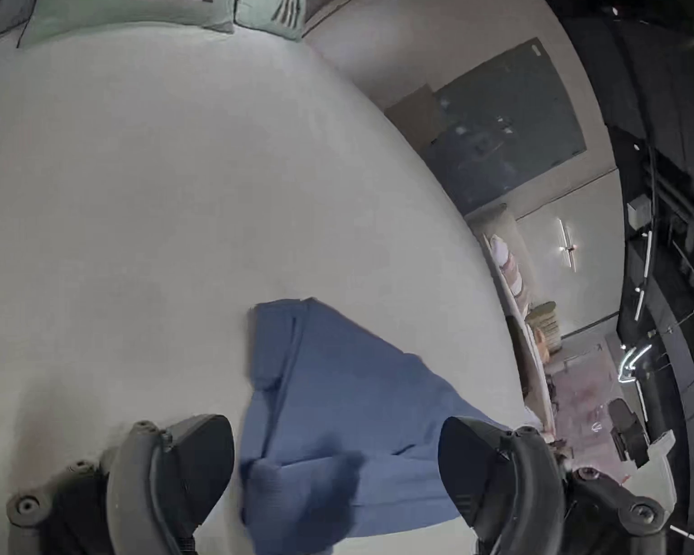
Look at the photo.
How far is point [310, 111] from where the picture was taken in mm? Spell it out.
three hundred seventy-one millimetres

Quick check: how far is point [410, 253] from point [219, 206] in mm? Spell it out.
two hundred eighty-nine millimetres

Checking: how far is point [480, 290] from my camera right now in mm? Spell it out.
seven hundred fifty-three millimetres

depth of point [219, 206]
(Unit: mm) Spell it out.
one hundred sixty-one millimetres

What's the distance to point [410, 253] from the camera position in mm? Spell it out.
three hundred eighty-four millimetres

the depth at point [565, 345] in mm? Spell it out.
four thousand five hundred twenty millimetres

